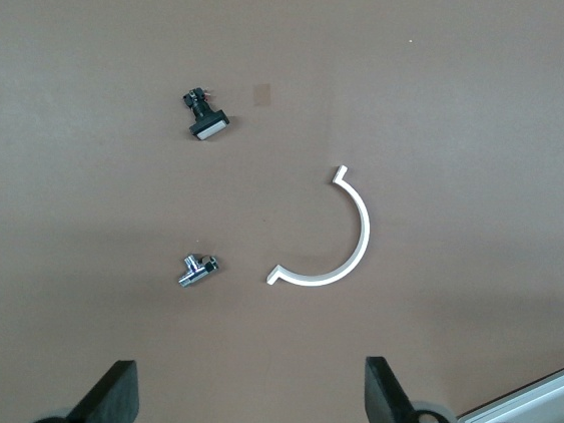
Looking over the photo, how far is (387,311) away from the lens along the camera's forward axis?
22.47 inches

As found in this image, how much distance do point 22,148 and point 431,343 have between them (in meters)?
0.656

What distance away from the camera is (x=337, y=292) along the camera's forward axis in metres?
0.567

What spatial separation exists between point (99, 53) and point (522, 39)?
0.581m

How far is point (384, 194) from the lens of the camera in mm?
555

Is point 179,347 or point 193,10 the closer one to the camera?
point 193,10

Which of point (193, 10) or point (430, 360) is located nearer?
point (193, 10)

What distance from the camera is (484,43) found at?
538mm

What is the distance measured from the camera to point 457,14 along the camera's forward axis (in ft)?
1.753

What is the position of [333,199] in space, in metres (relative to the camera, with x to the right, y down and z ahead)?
(0.073, -0.016, 0.554)

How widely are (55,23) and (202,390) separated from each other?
56.2 centimetres

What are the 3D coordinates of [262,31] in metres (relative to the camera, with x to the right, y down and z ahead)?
(-0.026, -0.245, 0.532)

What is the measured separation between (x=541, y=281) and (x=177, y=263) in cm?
53.5

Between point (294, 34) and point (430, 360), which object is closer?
point (294, 34)

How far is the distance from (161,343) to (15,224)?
0.895 ft

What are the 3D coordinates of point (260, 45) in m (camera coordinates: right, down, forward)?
(-0.029, -0.226, 0.534)

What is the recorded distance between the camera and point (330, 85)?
1.772 feet

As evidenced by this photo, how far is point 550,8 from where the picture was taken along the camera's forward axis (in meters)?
0.535

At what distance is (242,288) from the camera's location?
0.564m

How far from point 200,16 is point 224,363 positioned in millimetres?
495

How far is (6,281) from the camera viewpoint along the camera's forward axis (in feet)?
1.832
